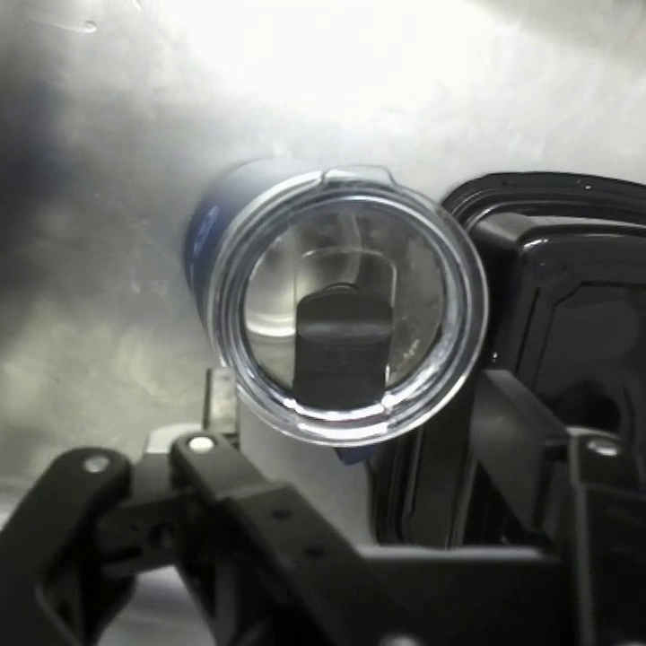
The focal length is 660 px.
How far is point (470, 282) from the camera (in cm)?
22.5
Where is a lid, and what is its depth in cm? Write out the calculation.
Pixel: (349, 303)
Edges: (285, 188), (414, 426)
Apparent size = √((414 − 285)² + (426 − 188)²) = 271 px
Real size ≈ 9.5 cm
Depth = focal length × real size / apparent size = 660 × 9.5 / 271 = 23.1 cm
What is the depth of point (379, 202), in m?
0.21
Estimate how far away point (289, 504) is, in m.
0.10
